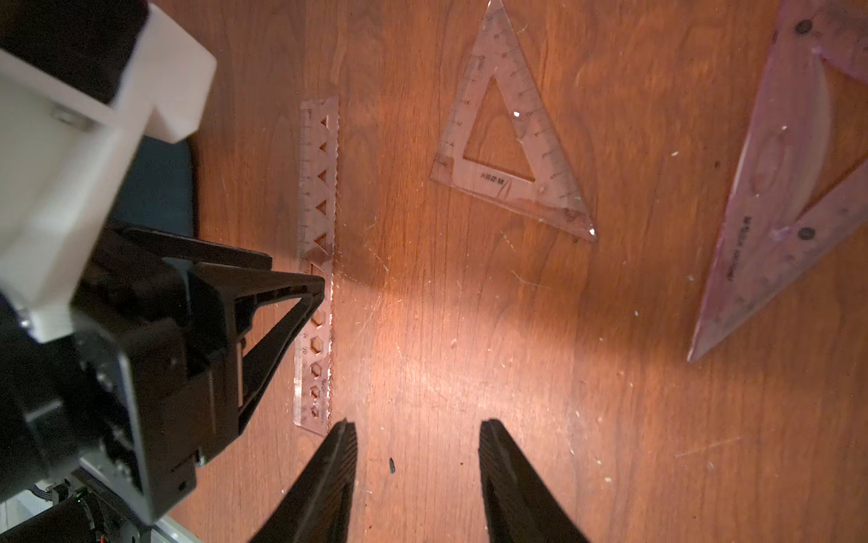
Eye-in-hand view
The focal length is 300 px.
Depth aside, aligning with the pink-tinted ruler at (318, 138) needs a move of 3 in to the left and 3 in up.
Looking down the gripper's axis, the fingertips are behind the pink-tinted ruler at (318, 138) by 6 in.
